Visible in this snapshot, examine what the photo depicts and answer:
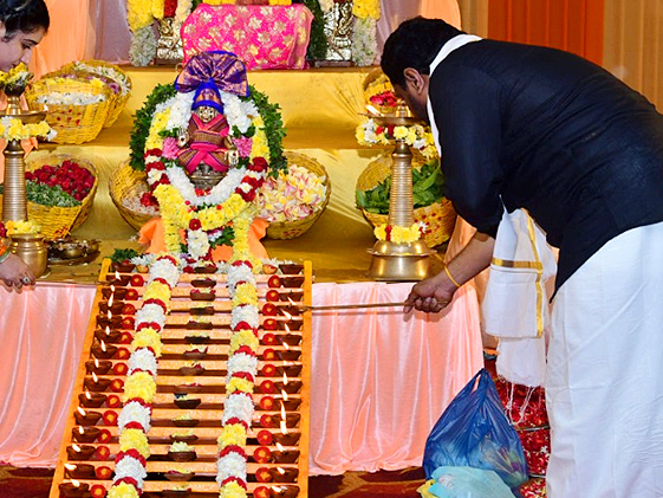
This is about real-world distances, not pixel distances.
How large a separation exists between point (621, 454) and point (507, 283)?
692 mm

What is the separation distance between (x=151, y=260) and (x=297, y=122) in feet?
5.58

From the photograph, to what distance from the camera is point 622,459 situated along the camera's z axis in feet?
12.8

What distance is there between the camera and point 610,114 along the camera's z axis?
3994 mm

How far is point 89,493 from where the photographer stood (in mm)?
4160

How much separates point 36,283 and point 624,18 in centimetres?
483

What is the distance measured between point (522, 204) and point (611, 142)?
0.32m

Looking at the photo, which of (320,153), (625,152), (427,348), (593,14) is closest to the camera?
(625,152)

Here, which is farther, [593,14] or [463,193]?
[593,14]

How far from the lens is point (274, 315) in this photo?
492 cm

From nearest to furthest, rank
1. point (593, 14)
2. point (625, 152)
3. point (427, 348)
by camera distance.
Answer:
point (625, 152) < point (427, 348) < point (593, 14)

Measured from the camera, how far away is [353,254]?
576 cm

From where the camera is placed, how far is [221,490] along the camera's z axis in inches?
166

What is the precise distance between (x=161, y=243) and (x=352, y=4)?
2.46 m

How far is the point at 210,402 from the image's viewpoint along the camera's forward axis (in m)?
4.64

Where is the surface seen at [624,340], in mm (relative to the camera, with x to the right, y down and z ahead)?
(775, 242, 3895)

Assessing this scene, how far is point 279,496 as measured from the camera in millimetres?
4235

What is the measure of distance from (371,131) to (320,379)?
97 centimetres

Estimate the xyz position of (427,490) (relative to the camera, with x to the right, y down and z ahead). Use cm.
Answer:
(30, 76, 457)

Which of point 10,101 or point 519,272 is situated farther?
point 10,101

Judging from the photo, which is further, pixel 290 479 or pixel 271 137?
pixel 271 137

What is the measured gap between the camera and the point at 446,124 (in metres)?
4.04

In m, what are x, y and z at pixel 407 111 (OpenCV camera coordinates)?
(0.28, -0.51, 5.36)
